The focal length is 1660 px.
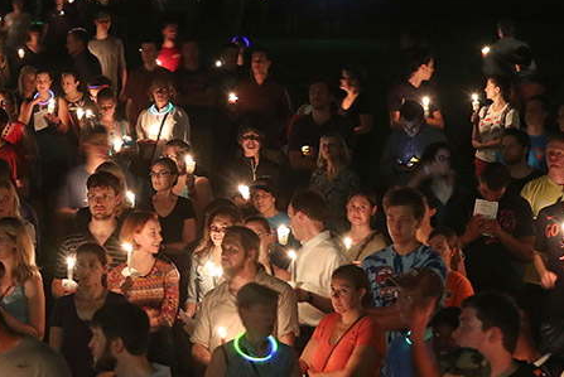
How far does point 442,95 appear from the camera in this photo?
1018 inches

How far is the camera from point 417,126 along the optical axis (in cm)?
1286

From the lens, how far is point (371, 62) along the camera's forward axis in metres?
31.0

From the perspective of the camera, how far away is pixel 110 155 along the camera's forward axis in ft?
40.3

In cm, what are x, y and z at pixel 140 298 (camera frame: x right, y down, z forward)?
(-73, 57, 856)

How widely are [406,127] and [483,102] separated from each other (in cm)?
184

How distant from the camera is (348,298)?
7705 millimetres

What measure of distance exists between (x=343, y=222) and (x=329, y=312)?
2134 mm

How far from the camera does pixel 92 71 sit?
17.1m

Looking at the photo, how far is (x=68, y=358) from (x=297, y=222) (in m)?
1.70

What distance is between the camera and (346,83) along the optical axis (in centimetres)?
1440

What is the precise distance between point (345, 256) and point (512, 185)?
97.1 inches

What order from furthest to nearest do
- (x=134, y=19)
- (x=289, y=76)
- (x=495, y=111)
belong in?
(x=134, y=19) > (x=289, y=76) > (x=495, y=111)

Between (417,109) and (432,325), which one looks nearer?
(432,325)

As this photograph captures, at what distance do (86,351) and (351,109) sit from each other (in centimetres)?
683

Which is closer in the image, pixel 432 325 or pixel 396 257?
pixel 432 325

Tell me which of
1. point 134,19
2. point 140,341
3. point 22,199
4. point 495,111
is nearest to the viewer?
point 140,341

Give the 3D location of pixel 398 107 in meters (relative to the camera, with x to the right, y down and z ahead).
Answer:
(1.00, -0.70, 14.46)

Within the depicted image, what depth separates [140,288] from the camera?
861 cm

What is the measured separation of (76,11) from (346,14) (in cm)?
2041

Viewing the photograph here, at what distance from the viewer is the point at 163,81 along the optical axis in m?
13.5

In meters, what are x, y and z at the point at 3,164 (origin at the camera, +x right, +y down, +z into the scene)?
(-1.72, -0.15, 10.17)

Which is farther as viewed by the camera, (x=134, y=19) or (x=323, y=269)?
(x=134, y=19)
